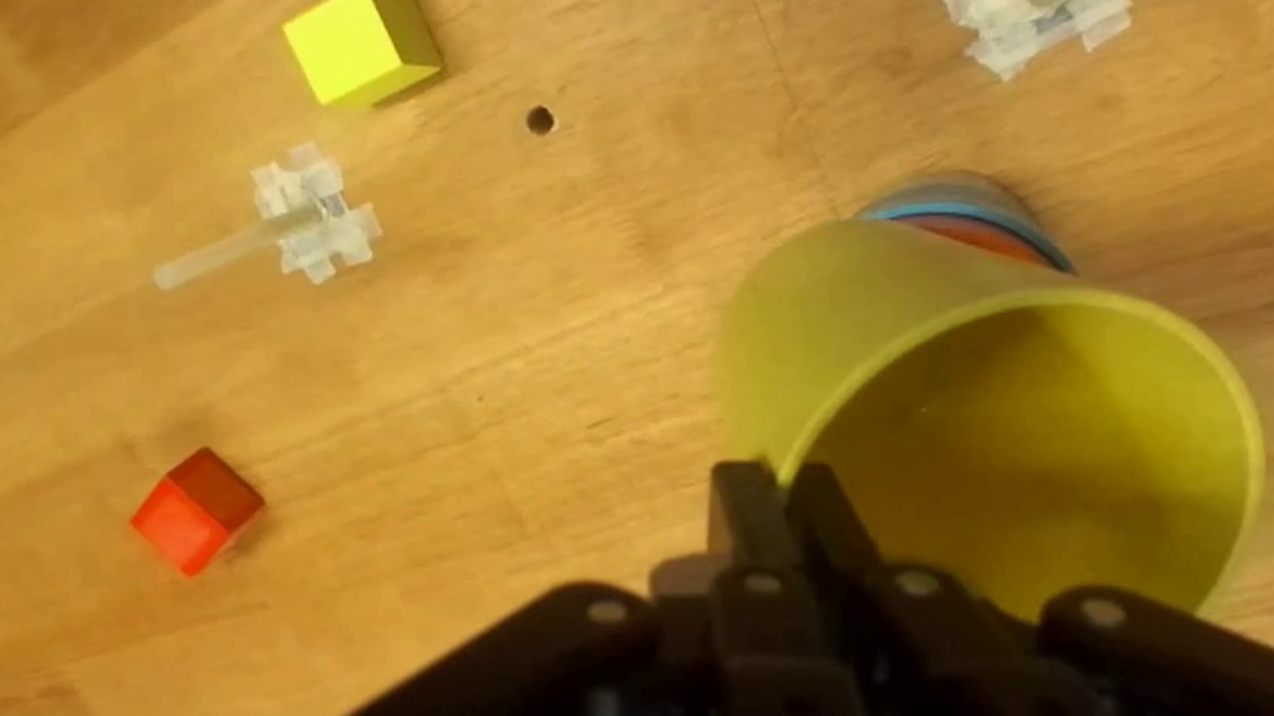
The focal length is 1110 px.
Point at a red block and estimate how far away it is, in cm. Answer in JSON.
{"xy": [202, 504], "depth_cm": 46.4}
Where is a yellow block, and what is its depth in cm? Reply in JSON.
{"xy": [363, 44], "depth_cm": 35.3}
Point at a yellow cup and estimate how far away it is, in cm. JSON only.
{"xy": [1024, 413], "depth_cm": 21.5}
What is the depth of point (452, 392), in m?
0.432
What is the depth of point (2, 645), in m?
0.590
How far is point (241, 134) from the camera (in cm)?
41.5
